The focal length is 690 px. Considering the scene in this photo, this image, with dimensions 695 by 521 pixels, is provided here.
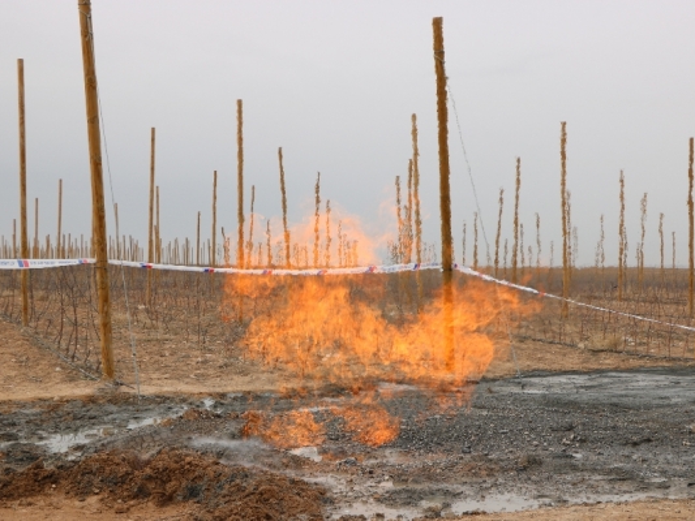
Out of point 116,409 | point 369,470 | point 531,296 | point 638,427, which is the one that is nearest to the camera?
point 369,470

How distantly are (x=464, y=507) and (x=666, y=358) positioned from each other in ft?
42.8

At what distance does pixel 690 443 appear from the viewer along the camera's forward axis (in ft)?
28.1

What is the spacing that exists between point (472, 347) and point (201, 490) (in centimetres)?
1334

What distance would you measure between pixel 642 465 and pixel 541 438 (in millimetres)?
1524

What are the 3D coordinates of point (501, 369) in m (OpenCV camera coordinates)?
(3.65, 2.58, 16.22)

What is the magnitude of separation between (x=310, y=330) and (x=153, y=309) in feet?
23.5

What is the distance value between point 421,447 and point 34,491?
447 centimetres

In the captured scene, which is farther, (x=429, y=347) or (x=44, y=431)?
(x=429, y=347)

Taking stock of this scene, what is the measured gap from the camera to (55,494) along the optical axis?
7.54 metres

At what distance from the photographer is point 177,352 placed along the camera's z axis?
57.5ft

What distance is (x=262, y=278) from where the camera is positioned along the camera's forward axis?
123 ft

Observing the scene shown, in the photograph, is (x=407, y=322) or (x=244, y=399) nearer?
(x=244, y=399)

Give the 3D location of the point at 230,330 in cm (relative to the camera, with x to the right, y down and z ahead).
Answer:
(-357, 213, 2118)

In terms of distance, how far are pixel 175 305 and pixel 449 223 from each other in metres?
15.7

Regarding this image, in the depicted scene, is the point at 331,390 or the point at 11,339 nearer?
the point at 331,390

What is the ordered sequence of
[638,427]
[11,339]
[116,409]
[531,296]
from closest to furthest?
[638,427] < [116,409] < [11,339] < [531,296]

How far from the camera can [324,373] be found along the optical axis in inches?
601

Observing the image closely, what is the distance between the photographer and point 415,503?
267 inches

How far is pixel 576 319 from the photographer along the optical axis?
27.3 m

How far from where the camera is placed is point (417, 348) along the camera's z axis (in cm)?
1886

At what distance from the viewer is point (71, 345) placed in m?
17.4

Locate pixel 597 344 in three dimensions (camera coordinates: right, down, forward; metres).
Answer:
(7.35, 2.47, 20.00)
